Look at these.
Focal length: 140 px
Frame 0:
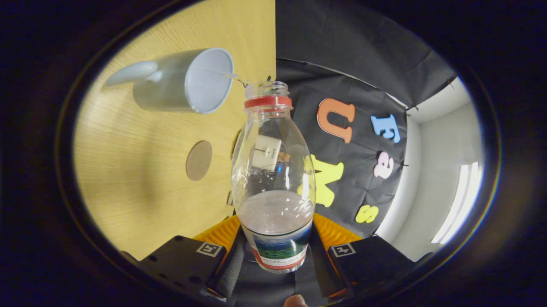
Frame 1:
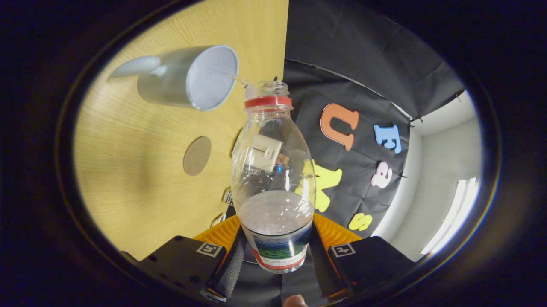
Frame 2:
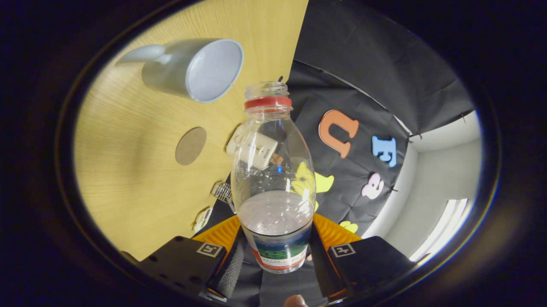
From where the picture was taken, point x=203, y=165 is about 44.7 centimetres away.
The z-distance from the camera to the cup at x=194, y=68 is 7.3 centimetres.
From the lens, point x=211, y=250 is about 6.2 centimetres away.
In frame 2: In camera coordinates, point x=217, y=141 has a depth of 45.8 centimetres.
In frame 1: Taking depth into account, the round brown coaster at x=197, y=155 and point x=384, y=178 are 136.3 centimetres apart.
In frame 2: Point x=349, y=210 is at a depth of 98.0 centimetres.
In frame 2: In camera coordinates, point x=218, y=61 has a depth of 9.2 centimetres.
